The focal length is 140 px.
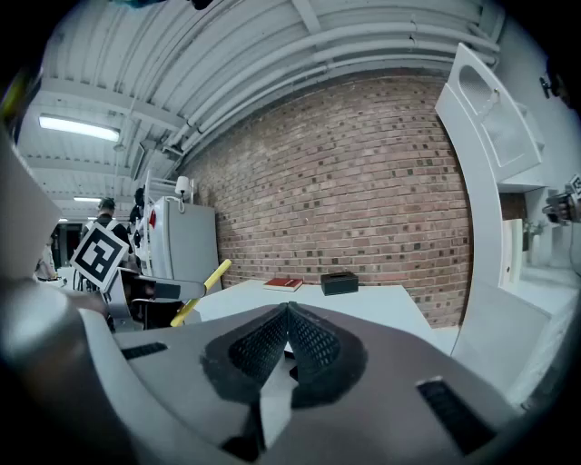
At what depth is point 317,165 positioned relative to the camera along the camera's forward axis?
0.925 metres

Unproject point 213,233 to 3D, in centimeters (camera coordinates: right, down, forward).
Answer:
(-78.8, 0.9, 130.2)

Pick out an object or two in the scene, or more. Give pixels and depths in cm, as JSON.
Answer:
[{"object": "knife", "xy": [215, 274], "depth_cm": 21.6}]

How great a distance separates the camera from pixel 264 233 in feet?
3.704

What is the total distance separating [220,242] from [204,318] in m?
0.965

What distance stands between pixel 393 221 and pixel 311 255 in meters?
0.580

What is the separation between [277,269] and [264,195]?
621 millimetres

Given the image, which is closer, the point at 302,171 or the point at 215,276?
the point at 215,276

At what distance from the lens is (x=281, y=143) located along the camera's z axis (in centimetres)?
105.0

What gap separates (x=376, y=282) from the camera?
0.761 meters

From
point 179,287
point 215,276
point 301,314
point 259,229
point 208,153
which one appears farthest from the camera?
point 208,153

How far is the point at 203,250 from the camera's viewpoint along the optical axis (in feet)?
3.884

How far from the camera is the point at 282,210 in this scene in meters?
1.053

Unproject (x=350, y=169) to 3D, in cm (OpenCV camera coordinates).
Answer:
(40.4, -42.6, 82.5)

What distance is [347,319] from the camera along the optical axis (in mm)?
77

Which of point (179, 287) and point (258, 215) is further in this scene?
point (258, 215)

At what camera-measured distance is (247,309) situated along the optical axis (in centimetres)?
64.8

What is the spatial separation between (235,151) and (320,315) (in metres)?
1.654
